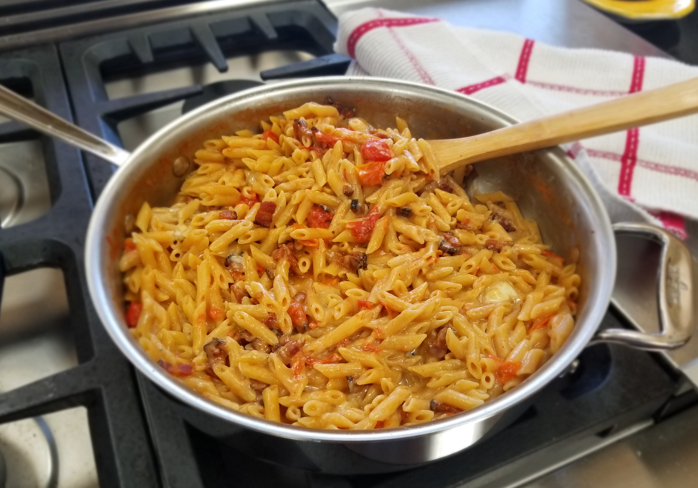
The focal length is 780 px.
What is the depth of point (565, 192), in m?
0.492
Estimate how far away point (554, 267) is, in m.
0.499
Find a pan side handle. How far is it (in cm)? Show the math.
Location: (666, 294)
Edge pixels: (656, 350), (669, 232)
Size in pixels = sqrt((669 - 656)^2 + (350 - 232)^2) = 119 px
Real size ≈ 6.7 cm
Depth = focal length * real size / size in pixels = 780 * 6.7 / 119 = 43.9 cm
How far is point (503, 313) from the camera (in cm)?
47.7
